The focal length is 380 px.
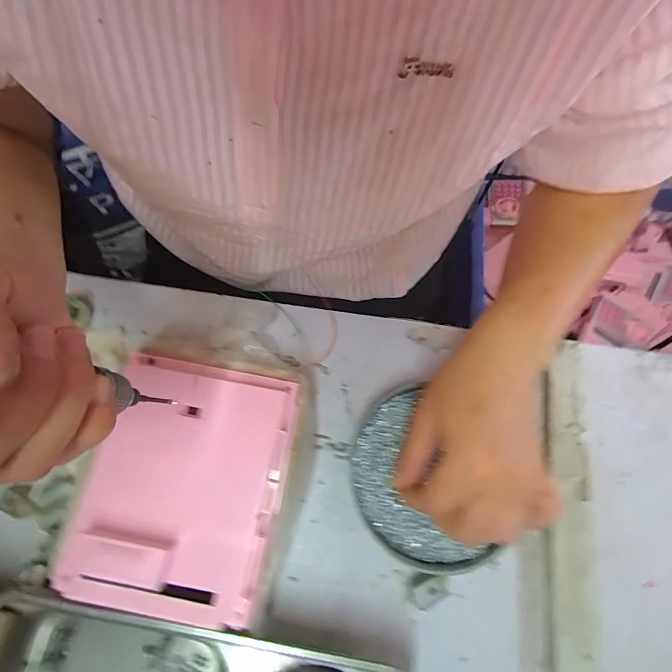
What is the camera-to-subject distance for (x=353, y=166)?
237mm

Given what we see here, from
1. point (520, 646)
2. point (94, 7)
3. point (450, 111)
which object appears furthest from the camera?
point (520, 646)

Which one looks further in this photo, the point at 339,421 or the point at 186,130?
the point at 339,421

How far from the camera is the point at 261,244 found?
31.0cm

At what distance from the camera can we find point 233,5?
17.8cm

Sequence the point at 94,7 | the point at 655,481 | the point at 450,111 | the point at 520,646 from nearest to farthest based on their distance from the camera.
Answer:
the point at 94,7
the point at 450,111
the point at 520,646
the point at 655,481

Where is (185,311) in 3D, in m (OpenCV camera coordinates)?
(-0.138, -0.022, 0.349)

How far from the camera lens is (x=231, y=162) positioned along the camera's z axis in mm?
235

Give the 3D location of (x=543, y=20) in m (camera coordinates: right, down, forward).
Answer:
(0.096, -0.145, 0.174)

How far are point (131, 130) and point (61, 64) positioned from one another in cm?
3.7

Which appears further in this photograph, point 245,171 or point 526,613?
point 526,613

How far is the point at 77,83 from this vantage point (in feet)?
0.619

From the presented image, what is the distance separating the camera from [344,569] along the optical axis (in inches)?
11.72

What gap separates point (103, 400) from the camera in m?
0.149

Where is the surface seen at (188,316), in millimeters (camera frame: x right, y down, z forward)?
(-135, -18, 347)

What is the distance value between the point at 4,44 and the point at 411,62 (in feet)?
0.626

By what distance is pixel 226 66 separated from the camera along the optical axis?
7.80 inches

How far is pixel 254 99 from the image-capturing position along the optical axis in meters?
0.210

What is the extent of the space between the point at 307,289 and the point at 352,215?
133mm

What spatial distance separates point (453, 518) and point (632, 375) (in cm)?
23.4

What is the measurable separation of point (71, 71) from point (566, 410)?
405mm

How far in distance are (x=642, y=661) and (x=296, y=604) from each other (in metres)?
0.254

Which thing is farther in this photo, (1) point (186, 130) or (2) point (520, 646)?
(2) point (520, 646)
